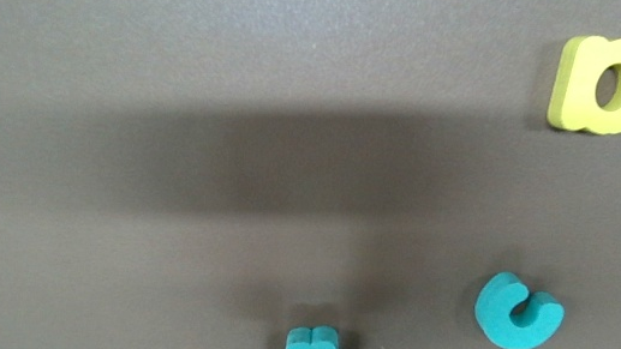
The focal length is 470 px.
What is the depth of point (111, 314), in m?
0.144
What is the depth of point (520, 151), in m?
0.132
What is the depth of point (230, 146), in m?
0.128
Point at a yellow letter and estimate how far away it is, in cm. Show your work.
Location: (587, 55)
Edge pixels: (600, 134), (612, 41)
Apparent span = sqrt((612 - 600)^2 + (134 - 41)^2) = 94 px
Physical span: about 2.3 cm
Distance from the camera = focal length * physical span / apparent span = 470 * 2.3 / 94 = 11.5 cm
